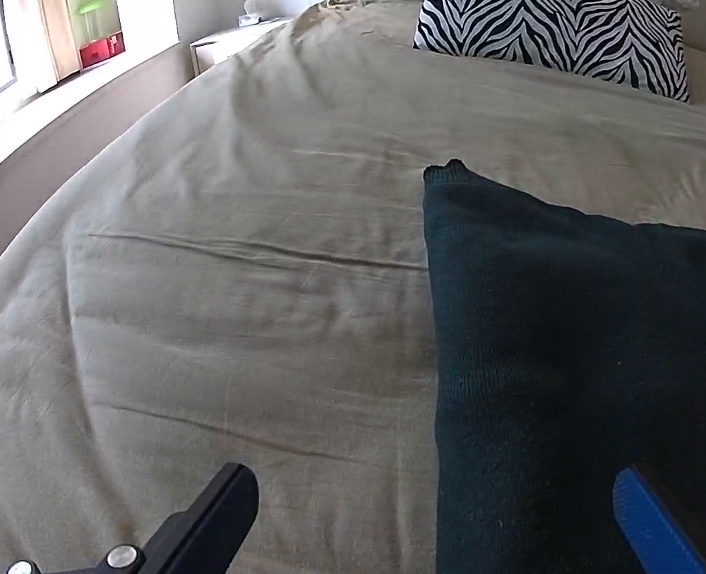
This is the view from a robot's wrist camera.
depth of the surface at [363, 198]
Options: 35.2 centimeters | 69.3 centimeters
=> 35.2 centimeters
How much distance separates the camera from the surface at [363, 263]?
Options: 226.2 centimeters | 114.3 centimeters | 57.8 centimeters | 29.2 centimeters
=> 29.2 centimeters
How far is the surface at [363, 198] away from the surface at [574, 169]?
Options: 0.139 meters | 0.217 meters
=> 0.217 meters
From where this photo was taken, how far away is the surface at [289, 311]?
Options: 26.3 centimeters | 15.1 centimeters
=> 26.3 centimeters
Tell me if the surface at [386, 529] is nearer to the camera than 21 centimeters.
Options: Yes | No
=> Yes
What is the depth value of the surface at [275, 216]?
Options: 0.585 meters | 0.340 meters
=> 0.340 meters
